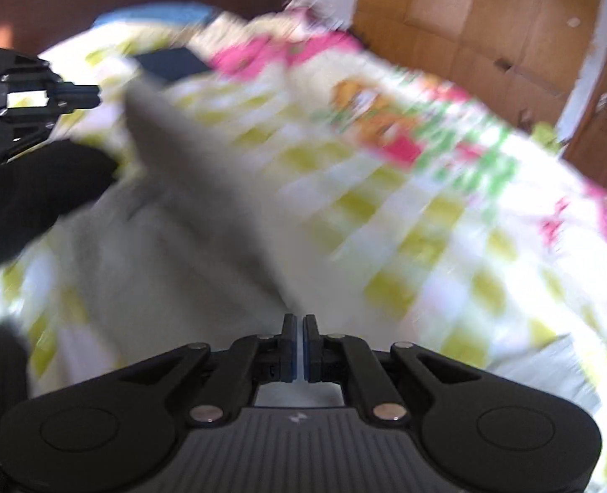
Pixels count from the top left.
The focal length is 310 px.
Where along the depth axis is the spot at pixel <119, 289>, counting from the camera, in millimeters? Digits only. 265
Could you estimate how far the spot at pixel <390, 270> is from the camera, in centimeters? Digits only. 35.5
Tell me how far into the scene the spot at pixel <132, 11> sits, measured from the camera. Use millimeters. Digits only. 610
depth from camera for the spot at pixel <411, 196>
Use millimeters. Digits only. 472
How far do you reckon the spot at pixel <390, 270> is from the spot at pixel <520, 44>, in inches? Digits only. 82.8
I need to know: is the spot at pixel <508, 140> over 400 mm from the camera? yes
